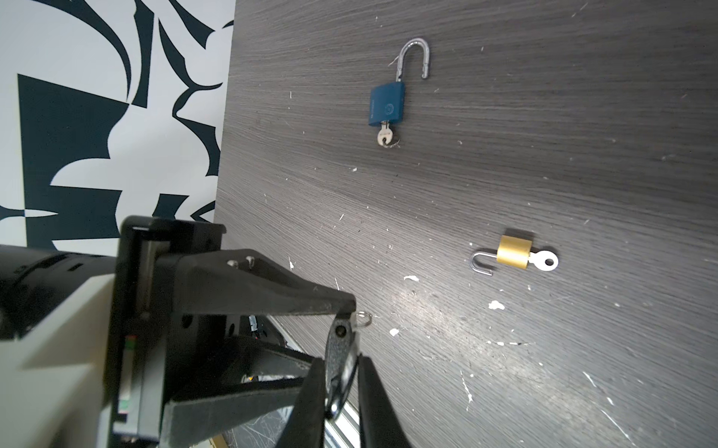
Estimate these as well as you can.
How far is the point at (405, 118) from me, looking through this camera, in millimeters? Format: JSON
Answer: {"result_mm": 257}
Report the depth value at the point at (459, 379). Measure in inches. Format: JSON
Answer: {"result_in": 8.9}
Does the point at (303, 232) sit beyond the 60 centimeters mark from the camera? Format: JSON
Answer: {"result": false}
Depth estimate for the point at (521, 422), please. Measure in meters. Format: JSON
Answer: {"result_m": 0.194}
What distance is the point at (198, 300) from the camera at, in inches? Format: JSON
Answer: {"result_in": 4.1}
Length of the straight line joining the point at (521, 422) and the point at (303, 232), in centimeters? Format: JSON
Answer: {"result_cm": 29.9}
